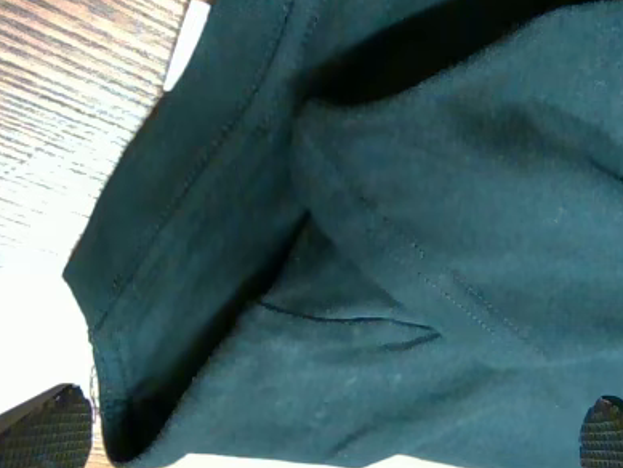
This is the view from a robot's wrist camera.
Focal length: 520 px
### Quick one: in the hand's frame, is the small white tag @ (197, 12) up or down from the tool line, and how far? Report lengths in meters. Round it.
up: 0.06

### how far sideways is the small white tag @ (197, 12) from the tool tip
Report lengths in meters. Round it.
left: 0.04

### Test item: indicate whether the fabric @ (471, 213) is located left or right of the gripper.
right

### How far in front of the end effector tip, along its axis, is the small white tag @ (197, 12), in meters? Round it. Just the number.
0.08

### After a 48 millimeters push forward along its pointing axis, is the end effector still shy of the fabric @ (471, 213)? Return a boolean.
true

